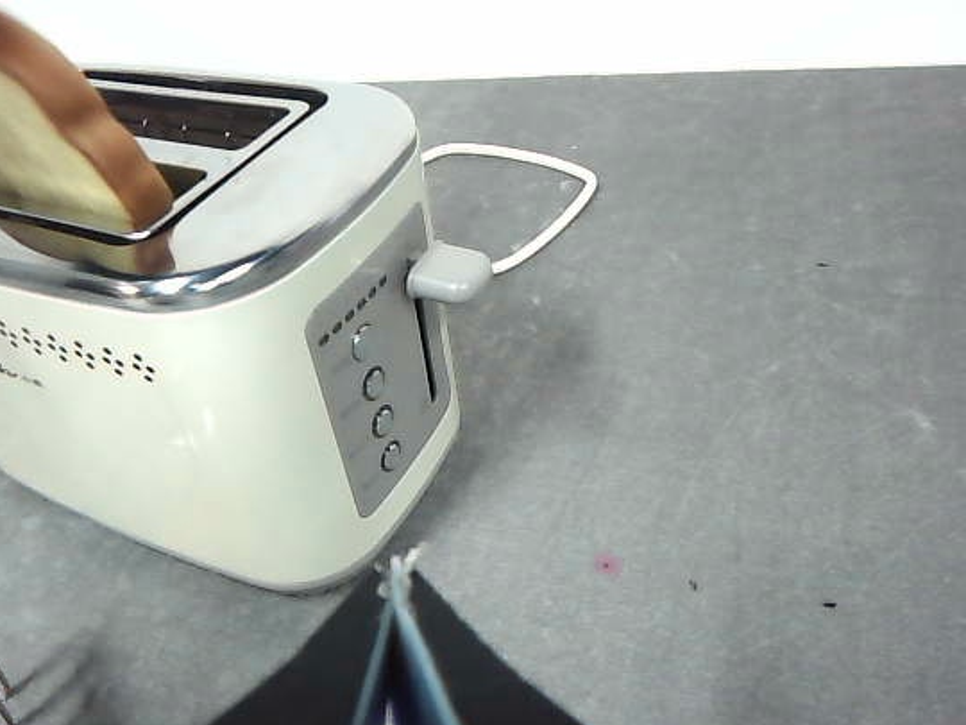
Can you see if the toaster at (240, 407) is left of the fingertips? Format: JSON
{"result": true}
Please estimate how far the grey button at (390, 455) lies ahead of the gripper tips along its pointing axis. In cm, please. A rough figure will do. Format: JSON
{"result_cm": 20}
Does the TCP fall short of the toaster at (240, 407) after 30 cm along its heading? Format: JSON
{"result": false}
